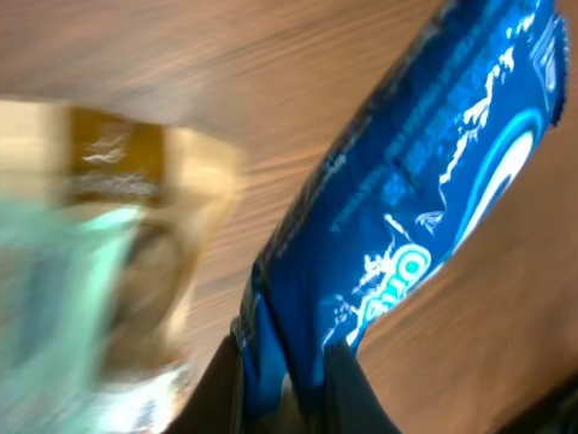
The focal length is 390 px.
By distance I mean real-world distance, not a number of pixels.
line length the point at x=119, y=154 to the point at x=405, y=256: 0.211 meters
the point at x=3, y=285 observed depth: 0.191 meters
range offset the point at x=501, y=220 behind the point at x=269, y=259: 0.334 meters
